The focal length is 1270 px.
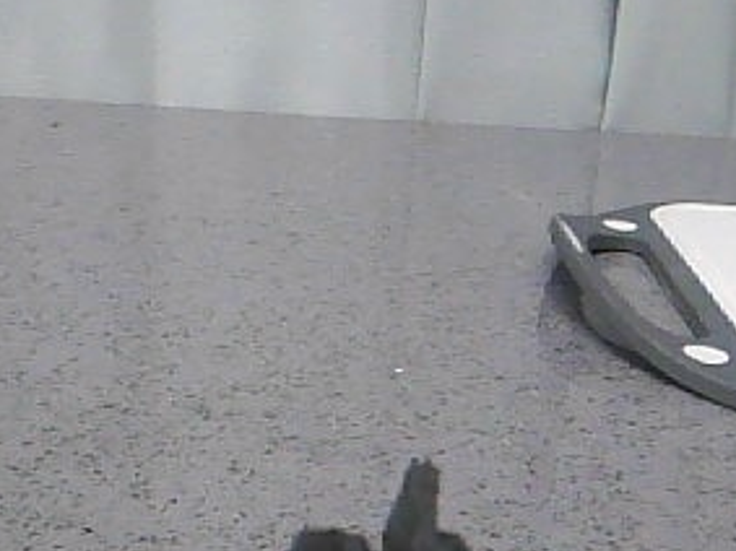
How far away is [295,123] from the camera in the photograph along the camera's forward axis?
0.761m

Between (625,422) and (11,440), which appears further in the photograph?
(625,422)

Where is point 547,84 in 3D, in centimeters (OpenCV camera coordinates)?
(11.1, -11.8, 79.0)

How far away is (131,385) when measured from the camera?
1.299ft

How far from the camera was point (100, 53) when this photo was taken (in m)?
0.773

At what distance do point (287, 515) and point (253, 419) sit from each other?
5.7 cm

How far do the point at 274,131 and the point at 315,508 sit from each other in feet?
1.437

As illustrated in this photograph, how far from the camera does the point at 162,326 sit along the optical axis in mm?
446

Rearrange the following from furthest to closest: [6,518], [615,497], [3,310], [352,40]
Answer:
[352,40], [3,310], [615,497], [6,518]

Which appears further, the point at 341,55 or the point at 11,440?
the point at 341,55

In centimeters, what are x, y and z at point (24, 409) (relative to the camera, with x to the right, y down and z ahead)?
(-10.1, 4.0, 37.6)

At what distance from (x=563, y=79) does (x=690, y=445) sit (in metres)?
0.447

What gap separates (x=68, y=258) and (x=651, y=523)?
269 mm

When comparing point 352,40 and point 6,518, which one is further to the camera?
point 352,40

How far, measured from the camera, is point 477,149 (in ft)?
2.403

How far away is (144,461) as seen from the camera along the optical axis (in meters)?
0.351

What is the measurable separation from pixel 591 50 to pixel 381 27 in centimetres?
13.0

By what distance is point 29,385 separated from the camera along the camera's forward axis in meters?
0.392

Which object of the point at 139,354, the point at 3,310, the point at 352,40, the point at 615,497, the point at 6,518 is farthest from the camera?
the point at 352,40

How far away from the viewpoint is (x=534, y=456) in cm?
36.6

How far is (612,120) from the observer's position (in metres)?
0.800

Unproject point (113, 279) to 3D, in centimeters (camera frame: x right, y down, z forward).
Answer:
(-9.7, 0.2, 48.6)

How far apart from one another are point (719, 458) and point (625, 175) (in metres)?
0.342
